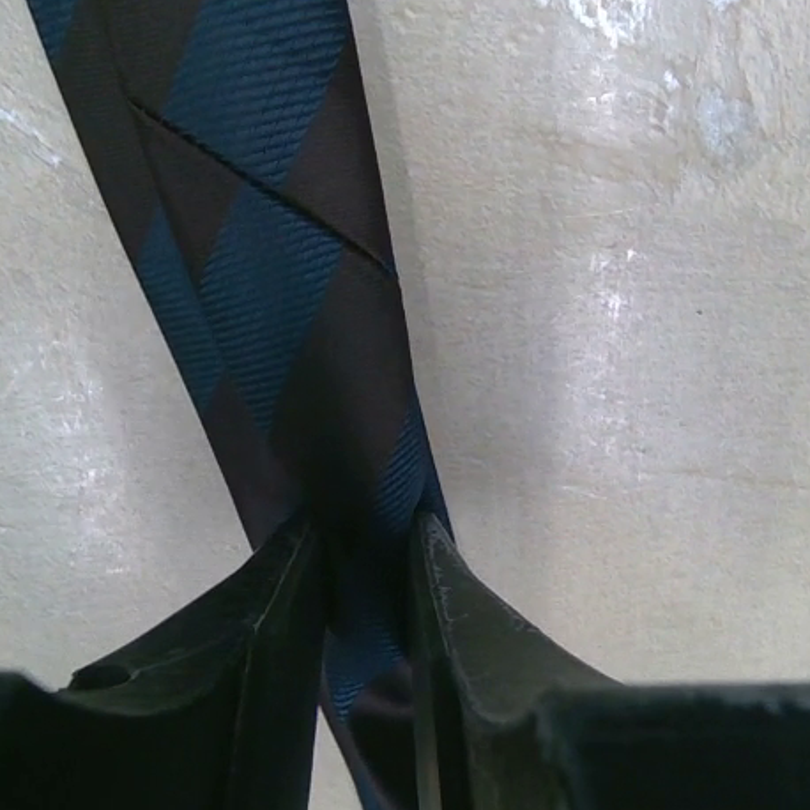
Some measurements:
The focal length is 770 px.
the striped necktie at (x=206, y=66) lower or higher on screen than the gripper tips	higher
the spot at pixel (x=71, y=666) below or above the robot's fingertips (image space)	below
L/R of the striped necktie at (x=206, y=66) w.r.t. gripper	left
